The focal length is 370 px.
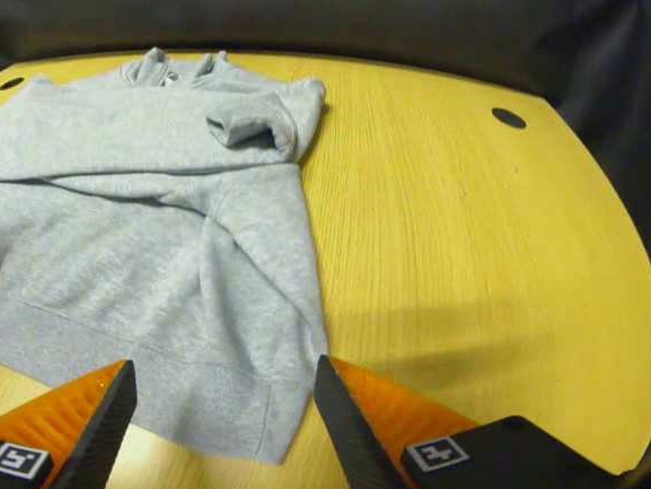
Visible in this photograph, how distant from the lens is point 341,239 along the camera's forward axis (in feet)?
0.858

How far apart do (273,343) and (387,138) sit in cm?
26.4

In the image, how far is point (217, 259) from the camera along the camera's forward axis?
0.225 m

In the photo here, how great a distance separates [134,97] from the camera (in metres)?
0.327

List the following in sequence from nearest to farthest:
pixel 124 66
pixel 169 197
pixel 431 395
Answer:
1. pixel 431 395
2. pixel 169 197
3. pixel 124 66

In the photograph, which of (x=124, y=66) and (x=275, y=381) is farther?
(x=124, y=66)

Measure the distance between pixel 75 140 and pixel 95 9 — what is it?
39.7 centimetres

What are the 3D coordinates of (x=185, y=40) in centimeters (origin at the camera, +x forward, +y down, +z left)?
(47.7, -38.5, 20.9)

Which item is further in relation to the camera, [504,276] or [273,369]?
[504,276]

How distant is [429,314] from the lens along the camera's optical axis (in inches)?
9.07

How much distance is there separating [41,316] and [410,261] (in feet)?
0.833

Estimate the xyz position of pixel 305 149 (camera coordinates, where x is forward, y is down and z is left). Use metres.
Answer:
(0.303, -0.092, 0.015)

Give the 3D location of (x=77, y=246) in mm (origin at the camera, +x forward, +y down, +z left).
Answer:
(211, 5, 172)

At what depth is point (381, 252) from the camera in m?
0.259

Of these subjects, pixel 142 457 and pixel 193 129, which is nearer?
pixel 142 457

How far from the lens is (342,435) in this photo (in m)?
0.112

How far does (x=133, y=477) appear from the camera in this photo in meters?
0.132

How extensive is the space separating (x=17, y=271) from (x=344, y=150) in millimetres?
304

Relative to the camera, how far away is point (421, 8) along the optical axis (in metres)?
0.446

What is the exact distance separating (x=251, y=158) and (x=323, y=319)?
0.484 ft

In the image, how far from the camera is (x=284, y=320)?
0.211 metres

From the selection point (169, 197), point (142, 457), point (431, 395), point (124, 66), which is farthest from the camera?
point (124, 66)

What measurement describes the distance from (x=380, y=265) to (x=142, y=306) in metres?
0.160
